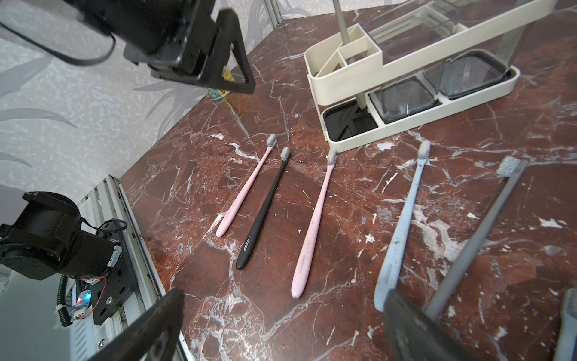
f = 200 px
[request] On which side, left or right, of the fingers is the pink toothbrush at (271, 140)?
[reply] left
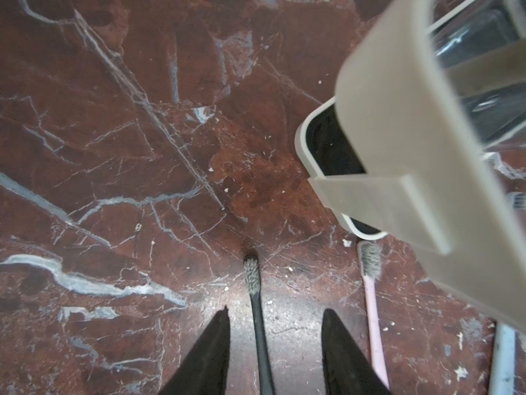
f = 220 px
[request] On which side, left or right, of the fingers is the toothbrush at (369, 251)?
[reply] right
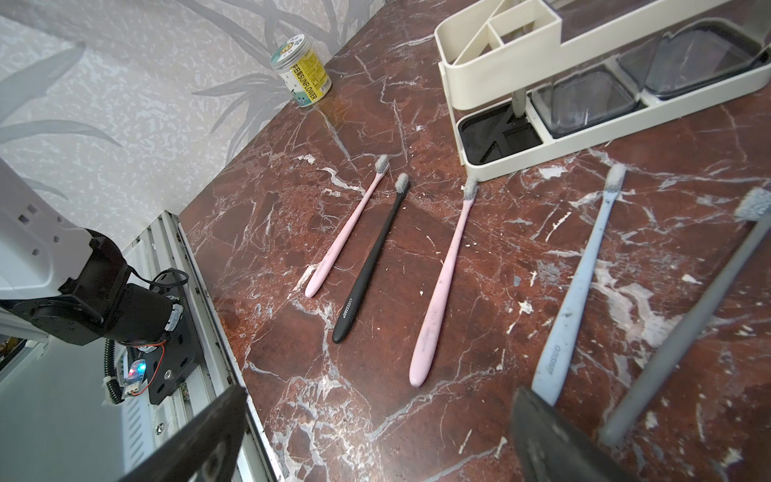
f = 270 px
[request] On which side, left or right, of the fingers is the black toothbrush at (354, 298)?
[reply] left
